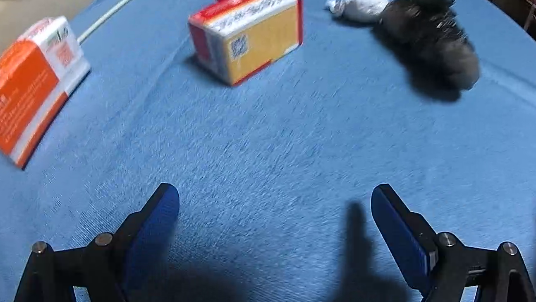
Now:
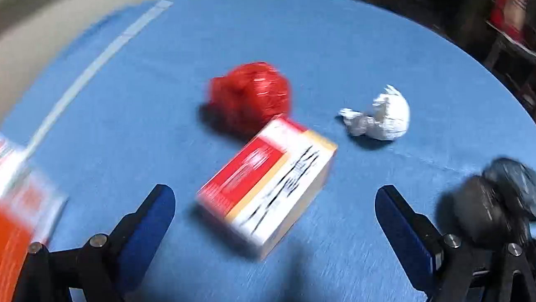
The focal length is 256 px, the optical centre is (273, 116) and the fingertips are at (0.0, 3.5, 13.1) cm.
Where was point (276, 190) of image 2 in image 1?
[245, 12]
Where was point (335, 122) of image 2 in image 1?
[322, 11]
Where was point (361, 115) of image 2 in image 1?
[341, 0]
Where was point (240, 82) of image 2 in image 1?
out of view
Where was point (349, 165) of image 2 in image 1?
[329, 34]
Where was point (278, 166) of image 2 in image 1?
[250, 2]
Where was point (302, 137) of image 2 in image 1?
out of view
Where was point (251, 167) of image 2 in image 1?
[229, 4]
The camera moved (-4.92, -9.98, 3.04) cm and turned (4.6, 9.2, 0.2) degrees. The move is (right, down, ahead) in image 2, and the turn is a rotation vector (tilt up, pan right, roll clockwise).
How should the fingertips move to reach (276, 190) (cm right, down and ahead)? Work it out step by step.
In image 1: (245, 12)
Lens distortion: small
Without the rotation = (245, 12) rotated by (-4.6, -9.2, -0.2) degrees = (203, 33)
Shift in y = 33 − 190 = -157 px
Pixels from centre = 33 − 116 = -83 px
Depth = (focal length × move down − pixels from centre × move ahead) / shift = (256 × (-9.98) − (-83) × 3.04) / (-157) = (-2554.88 − (-252.32)) / (-157) = -2302.56 / (-157) = 14.7 cm
Right of the camera = (x − centre x) × depth / focal length = (276 − 273) × 14.7 / 256 = 0.2 cm
Down from the camera = (y − centre y) × depth / focal length = (190 − 116) × 14.7 / 256 = 4.2 cm
From the fingertips = (right, down, depth) − fingertips = (0.2, 4.2, 14.7) − (0.0, 3.5, 13.1) = (0.2, 0.7, 1.6) cm
If I closed now, would that point be between the fingertips? maybe
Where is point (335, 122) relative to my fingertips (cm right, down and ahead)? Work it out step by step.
In image 1: (322, 11)
Lens distortion: too large to triangulate
Depth ≈ 24.3 cm
Right of the camera ≈ 6.1 cm
Down from the camera ≈ 0.5 cm
From the fingertips = (right, down, depth) − fingertips = (6.1, 0.5, 24.3) − (0.0, 3.5, 13.1) = (6.1, -3.0, 11.2) cm
If I closed now, would that point be between the fingertips? no
